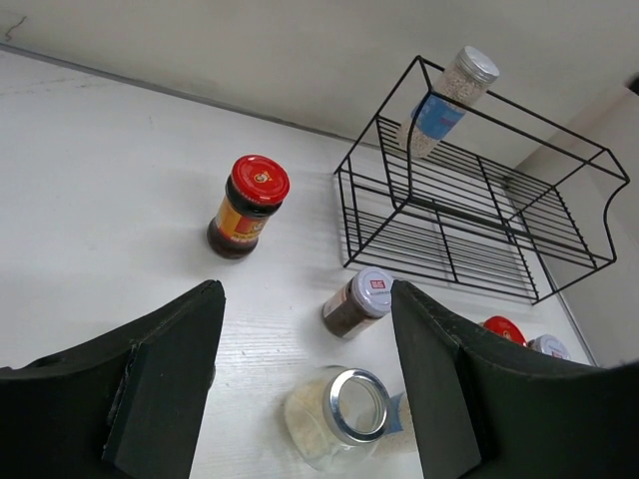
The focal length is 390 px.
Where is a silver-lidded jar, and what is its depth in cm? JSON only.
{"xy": [335, 411], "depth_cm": 35.1}
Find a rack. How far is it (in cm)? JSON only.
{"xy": [475, 243], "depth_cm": 77.0}
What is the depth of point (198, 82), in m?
0.632
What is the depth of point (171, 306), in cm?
11.2
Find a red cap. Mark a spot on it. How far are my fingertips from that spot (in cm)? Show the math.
Where the fingertips would meet: at (306, 287), depth ~ 14.9 cm
Red cap: at (261, 180), depth ~ 41.7 cm
Ahead = object depth - fingertip depth = 41.7 - 14.9 = 26.8 cm
Right of the fingertips ~ -5.9 cm
Down from the fingertips ~ -8.6 cm
Straight-line distance = sqrt(ahead**2 + right**2 + down**2) = sqrt(26.8**2 + (-5.9)**2 + (-8.6)**2) = 28.8 cm
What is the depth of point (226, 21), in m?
0.560
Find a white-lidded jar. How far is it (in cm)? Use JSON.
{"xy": [360, 303], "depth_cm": 45.1}
